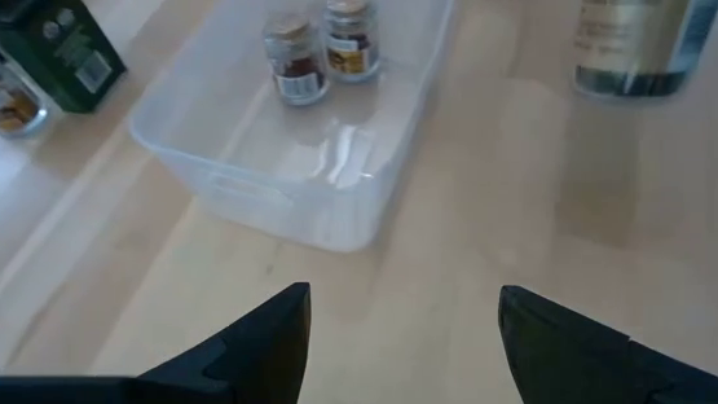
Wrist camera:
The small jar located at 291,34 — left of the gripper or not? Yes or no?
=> Yes.
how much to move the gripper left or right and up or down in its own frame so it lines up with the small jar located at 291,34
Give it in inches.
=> Left: 2.1 in and up: 3.3 in.
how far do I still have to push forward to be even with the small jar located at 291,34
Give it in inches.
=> Around 8.1 in.
